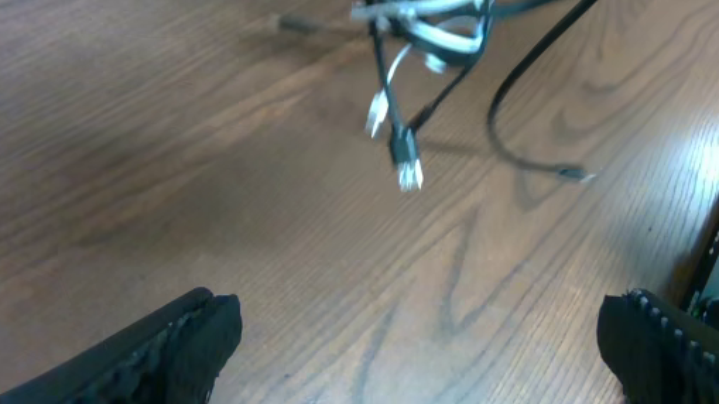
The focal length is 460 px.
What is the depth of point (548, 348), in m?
0.384
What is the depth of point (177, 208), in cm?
34.3
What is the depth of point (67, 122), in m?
0.344
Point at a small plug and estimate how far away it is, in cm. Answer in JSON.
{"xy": [401, 146], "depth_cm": 41.6}
